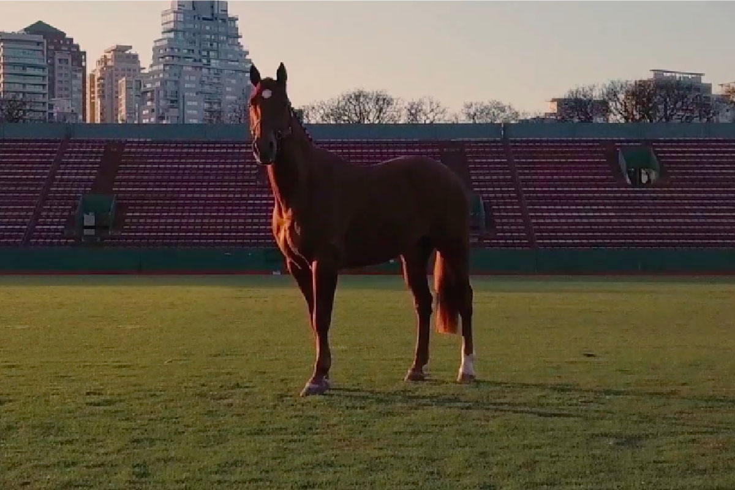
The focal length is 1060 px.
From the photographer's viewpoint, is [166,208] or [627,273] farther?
[166,208]

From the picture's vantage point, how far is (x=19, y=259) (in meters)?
42.8

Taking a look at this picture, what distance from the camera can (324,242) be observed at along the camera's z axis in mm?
9773

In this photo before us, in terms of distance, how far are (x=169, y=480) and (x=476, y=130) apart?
50548mm

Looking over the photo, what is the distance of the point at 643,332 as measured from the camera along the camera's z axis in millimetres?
16172

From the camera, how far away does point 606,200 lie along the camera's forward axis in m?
49.4

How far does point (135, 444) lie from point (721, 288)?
25.8 m

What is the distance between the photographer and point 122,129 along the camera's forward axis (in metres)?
55.9

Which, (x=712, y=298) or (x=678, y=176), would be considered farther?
(x=678, y=176)

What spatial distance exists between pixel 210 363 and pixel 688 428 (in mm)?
5793

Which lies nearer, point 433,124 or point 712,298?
point 712,298

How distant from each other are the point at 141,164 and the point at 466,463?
48178 millimetres

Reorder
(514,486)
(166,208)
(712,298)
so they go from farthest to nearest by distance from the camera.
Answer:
(166,208) → (712,298) → (514,486)

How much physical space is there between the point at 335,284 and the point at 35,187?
4355 centimetres

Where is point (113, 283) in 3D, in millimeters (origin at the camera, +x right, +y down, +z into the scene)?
(-7957, 1207, 33094)

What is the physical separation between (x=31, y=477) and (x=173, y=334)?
9.32m

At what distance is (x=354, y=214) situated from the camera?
1009 centimetres

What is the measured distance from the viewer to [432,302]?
11.3 meters

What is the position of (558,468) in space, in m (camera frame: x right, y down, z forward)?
(1.19, 1.39, 6.58)

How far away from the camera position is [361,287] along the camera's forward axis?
3075 cm

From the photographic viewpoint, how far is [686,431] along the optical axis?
779 centimetres

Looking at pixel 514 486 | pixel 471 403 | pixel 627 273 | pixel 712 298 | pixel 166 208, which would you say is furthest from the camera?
pixel 166 208

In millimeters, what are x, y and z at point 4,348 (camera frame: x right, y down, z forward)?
(-4669, 1332, 13617)
